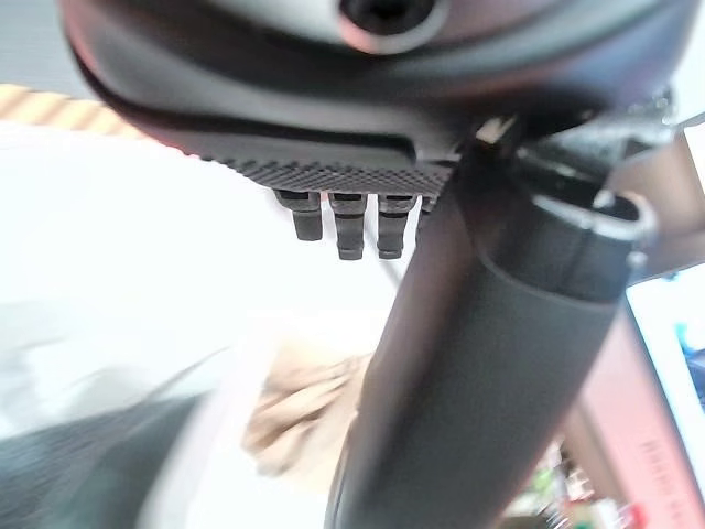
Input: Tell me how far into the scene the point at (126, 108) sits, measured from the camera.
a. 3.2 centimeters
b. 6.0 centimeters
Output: b. 6.0 centimeters
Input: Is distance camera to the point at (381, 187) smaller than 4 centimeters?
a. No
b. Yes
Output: a. No
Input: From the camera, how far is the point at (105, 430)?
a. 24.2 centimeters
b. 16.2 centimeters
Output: a. 24.2 centimeters
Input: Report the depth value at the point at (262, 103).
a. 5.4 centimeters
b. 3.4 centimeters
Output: a. 5.4 centimeters
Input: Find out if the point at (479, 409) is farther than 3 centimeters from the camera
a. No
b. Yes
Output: b. Yes
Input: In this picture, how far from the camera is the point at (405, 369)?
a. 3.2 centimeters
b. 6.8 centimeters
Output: b. 6.8 centimeters
